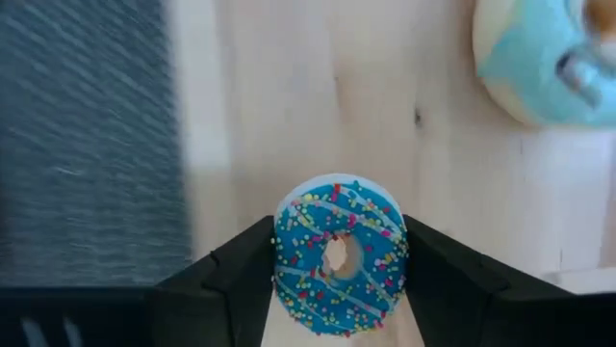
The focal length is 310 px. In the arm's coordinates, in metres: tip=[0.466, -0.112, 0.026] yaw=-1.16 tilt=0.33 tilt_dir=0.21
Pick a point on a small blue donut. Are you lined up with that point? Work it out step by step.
Small blue donut: at (339, 208)
Spot straight below the gripper: (339, 231)
Gap right in the picture ≈ -0.004 m
Gap up in the picture ≈ 0.011 m
Picture right, in the arm's axes = (cos(yaw), sin(yaw)) = (cos(-1.16), sin(-1.16)) = (0.399, -0.917)
Picture up, in the arm's axes = (-sin(yaw), cos(yaw)) = (0.917, 0.399)
Move = gap right × picture right + gap up × picture up = -0.004 × (0.399, -0.917) + 0.011 × (0.917, 0.399) = (0.008, 0.008) m
Target = tip + move = (0.466, -0.112) + (0.008, 0.008) = (0.474, -0.104) m
Distance to move = √(0.008² + 0.008²) = 0.011 m
Lined up (within 0.02 m)? 0.011 < 0.02, so yes
